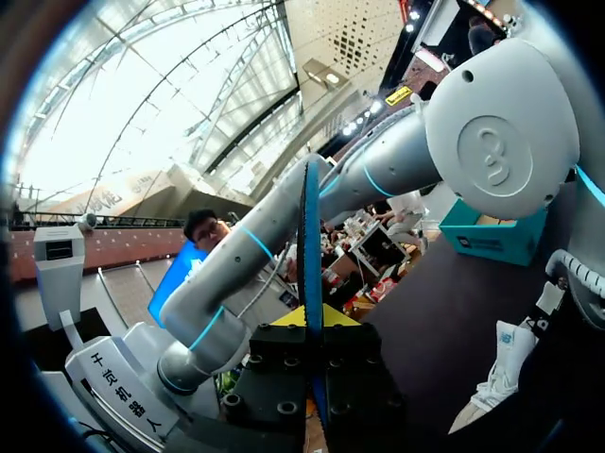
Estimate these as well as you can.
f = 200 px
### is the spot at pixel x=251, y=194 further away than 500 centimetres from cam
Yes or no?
Yes

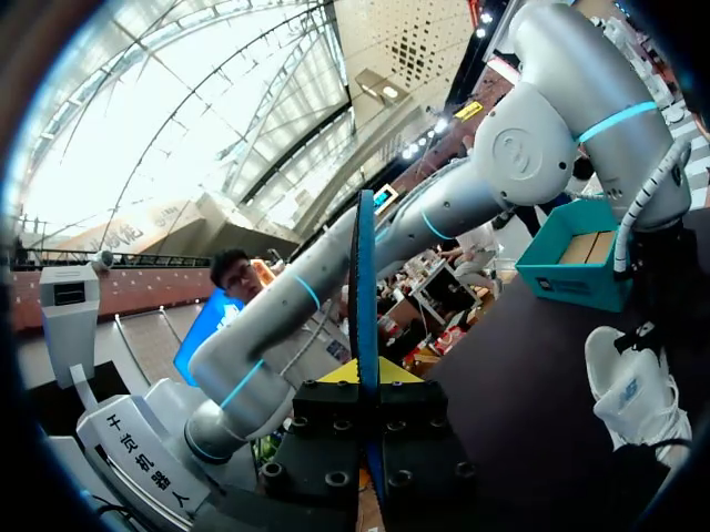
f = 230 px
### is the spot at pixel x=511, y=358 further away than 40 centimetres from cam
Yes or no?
Yes

